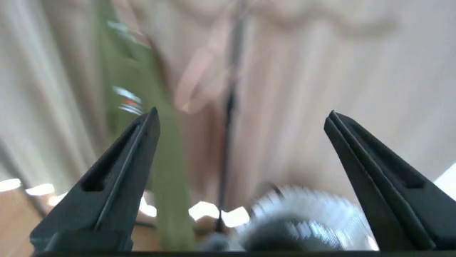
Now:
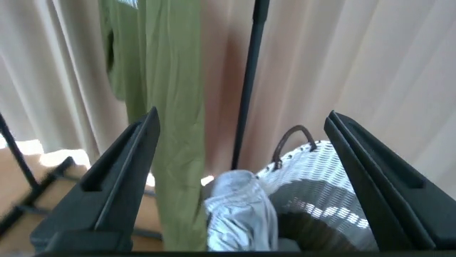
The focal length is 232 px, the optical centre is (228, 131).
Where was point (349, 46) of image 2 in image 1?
[301, 116]
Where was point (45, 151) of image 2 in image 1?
[56, 191]
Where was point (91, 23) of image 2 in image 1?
[94, 101]
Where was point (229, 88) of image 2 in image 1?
[211, 143]
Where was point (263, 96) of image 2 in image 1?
[239, 149]
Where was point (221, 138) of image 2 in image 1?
[208, 176]
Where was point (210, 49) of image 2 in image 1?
[193, 118]
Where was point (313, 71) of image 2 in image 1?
[276, 133]
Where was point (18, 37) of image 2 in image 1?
[30, 109]
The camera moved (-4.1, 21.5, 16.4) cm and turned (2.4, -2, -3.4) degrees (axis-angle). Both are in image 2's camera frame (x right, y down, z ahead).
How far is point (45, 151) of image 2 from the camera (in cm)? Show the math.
Match in image 1: (56, 191)
Lens distortion: small
Corrected for the turn = (56, 191) rotated by (-2.4, 2, 3.4) degrees = (63, 190)
Parallax in y = 190 - 151 = 39 px
Pixels from centre = 190 - 131 = 59 px
Depth = (focal length · move down - pixels from centre · move ahead) / parallax = (232 · 21.5 - 59 · 16.4) / 39 = (4988 - 967.6) / 39 = 4020.4 / 39 = 103.1 cm
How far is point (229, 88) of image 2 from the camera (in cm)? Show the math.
Match in image 1: (211, 143)
Lens distortion: small
Corrected for the turn = (211, 143) rotated by (-2.4, 2, 3.4) degrees = (218, 152)
Parallax in y = 152 - 88 = 64 px
Pixels from centre = 152 - 131 = 21 px
Depth = (focal length · move down - pixels from centre · move ahead) / parallax = (232 · 21.5 - 21 · 16.4) / 64 = (4988 - 344.4) / 64 = 4643.6 / 64 = 72.6 cm
